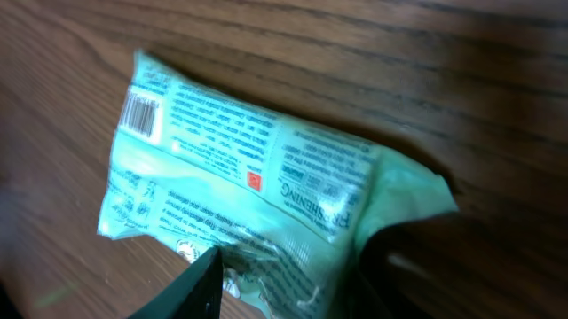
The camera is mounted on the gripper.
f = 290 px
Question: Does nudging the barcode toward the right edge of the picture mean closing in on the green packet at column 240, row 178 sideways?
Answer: yes

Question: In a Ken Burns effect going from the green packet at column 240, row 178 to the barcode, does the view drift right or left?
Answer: left

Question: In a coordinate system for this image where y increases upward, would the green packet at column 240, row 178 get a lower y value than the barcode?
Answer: yes

